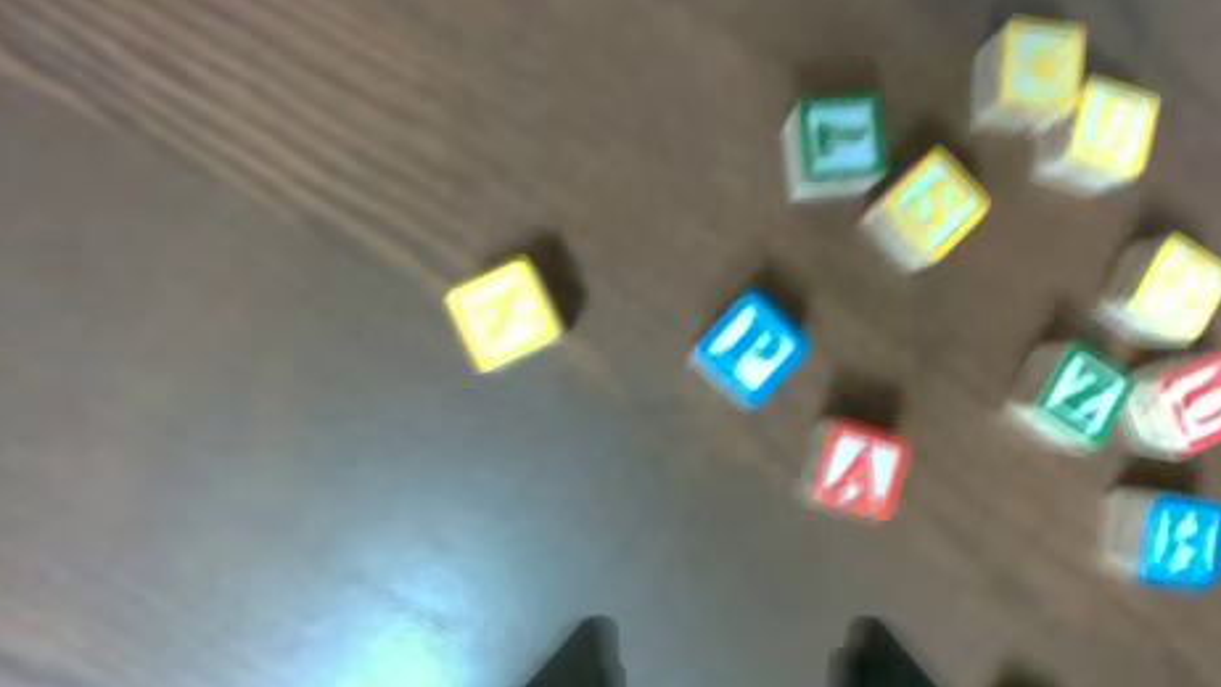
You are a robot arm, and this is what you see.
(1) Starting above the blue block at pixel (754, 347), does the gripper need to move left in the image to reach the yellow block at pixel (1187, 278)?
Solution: no
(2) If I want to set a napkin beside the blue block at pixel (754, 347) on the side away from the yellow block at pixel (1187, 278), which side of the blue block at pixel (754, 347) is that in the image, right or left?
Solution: left
